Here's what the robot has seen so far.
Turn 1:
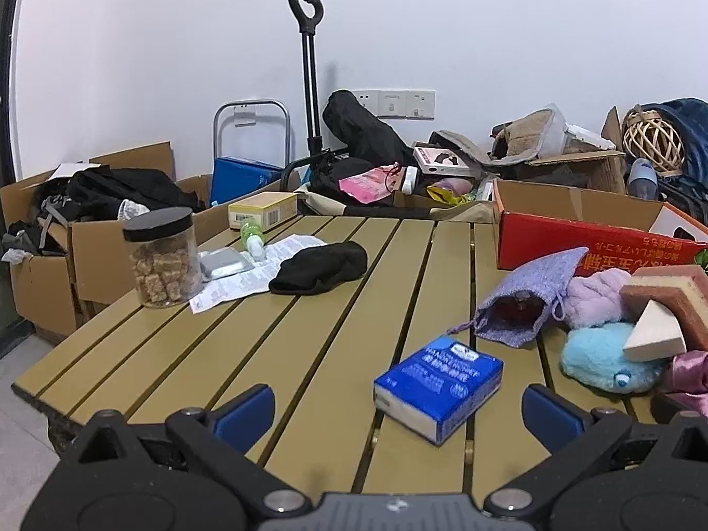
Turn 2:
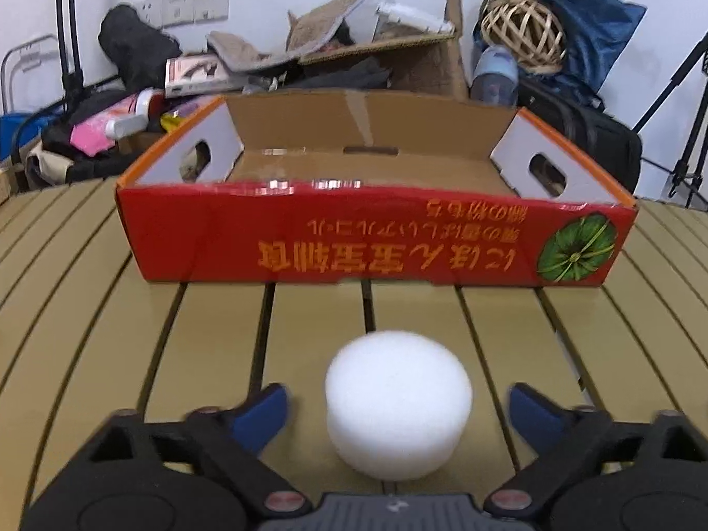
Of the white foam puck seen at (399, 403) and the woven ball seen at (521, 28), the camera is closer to the white foam puck.
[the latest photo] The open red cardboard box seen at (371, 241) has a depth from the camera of 9 inches.
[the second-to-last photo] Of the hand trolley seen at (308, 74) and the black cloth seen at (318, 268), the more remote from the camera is the hand trolley.
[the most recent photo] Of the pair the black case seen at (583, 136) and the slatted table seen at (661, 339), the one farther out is the black case.
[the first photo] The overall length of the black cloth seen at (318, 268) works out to 4 inches.
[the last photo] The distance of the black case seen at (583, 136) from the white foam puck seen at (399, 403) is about 16 inches.
